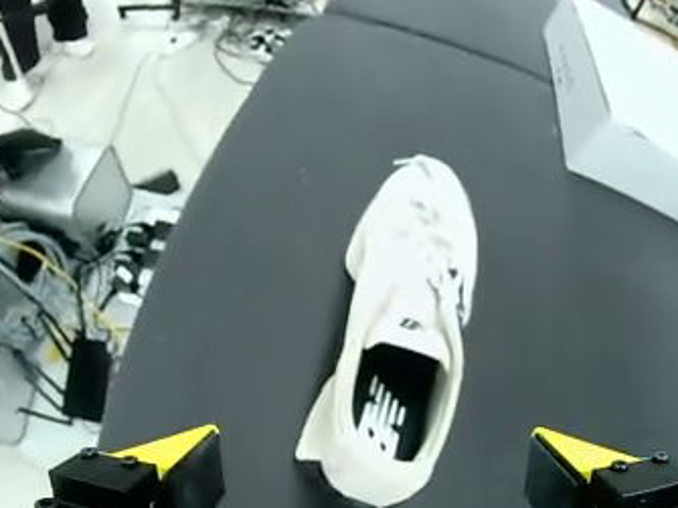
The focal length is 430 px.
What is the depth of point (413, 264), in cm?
28.7
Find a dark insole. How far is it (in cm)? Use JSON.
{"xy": [395, 379], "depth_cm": 30.6}
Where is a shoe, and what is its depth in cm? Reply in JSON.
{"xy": [377, 430], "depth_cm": 28.8}
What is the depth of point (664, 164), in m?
0.43
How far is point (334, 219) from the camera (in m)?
0.39
